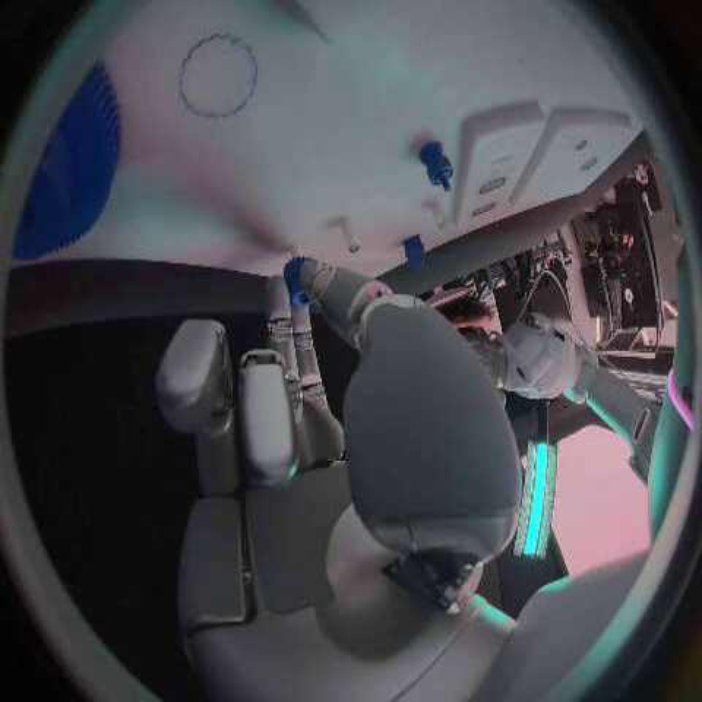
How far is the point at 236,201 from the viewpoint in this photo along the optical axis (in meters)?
0.078

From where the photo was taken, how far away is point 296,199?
9.6cm

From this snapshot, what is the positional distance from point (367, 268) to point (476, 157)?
0.167m

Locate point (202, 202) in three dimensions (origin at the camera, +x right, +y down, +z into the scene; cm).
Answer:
(-6.7, -5.6, 6.8)

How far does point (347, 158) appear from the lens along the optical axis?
80 millimetres

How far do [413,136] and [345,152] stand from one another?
3.6cm

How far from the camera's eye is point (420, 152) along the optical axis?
8.5 cm

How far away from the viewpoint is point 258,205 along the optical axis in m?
0.088

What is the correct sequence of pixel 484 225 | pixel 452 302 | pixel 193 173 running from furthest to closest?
pixel 452 302 → pixel 484 225 → pixel 193 173

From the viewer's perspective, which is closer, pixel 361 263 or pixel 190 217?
pixel 190 217

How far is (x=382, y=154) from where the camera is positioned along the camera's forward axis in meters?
0.082

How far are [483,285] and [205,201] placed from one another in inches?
58.75

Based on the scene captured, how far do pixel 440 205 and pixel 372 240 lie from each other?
6.8 centimetres

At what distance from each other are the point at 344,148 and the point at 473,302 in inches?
64.53

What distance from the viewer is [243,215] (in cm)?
8.9

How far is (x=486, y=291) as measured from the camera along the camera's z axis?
112.3 centimetres

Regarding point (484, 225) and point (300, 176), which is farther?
point (484, 225)

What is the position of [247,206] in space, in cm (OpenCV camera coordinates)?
(-5.1, -6.0, 8.5)

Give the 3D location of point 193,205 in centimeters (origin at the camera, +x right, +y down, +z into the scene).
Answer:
(-7.1, -5.4, 6.6)

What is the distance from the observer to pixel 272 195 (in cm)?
8.6

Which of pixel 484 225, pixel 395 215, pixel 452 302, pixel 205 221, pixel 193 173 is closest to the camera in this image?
pixel 193 173

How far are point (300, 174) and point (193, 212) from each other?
55 millimetres

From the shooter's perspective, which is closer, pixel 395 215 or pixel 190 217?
pixel 190 217
